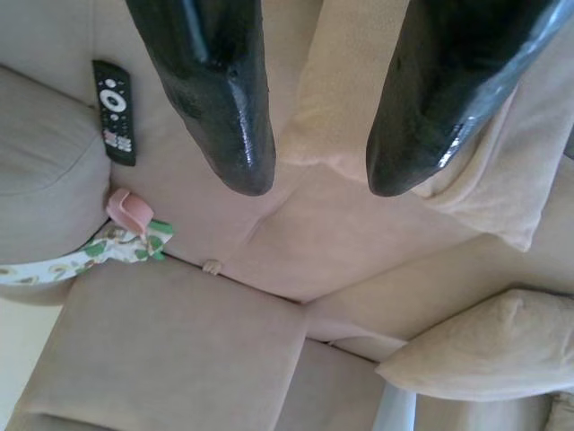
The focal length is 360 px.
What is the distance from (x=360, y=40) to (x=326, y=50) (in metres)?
0.03

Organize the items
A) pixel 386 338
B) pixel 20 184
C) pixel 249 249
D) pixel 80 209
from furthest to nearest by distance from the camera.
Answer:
1. pixel 386 338
2. pixel 249 249
3. pixel 80 209
4. pixel 20 184

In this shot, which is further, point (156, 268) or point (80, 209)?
point (156, 268)

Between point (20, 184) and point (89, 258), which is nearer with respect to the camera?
point (20, 184)

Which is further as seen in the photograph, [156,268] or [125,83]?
[156,268]

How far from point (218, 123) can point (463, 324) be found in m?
0.74

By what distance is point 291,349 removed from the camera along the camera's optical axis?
0.95 metres

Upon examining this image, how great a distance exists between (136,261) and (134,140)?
41.6 cm

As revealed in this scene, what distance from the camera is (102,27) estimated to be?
1.233ft

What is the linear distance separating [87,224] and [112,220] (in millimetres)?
111

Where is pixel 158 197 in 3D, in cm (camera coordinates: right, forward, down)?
(-22.5, 61.8, -3.8)

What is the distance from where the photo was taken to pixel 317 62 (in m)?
0.29

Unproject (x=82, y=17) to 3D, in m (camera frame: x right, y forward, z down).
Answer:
(-0.214, 0.370, -0.208)

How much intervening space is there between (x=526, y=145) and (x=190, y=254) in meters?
0.69

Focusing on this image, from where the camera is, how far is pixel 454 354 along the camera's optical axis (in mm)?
720

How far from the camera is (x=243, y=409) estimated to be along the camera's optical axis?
2.937 feet

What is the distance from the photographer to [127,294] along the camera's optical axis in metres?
0.83

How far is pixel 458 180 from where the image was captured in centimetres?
30.3

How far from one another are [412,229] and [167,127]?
40.2 cm

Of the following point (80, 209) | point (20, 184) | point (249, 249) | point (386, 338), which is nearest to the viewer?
point (20, 184)

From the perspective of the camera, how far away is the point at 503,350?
1.928 ft

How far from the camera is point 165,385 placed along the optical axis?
2.783 feet

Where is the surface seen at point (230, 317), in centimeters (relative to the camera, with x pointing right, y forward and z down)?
(-14.9, 90.2, 24.5)
